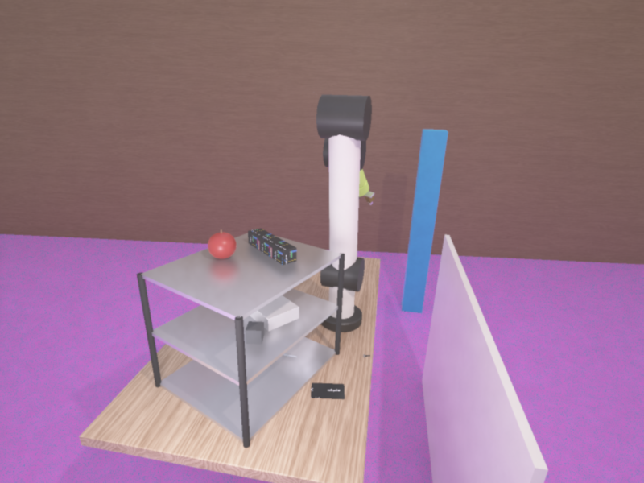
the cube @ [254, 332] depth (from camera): 85.2 cm
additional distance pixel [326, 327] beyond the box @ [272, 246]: 27.6 cm
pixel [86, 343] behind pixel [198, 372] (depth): 118.7 cm
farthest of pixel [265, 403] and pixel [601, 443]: pixel [601, 443]
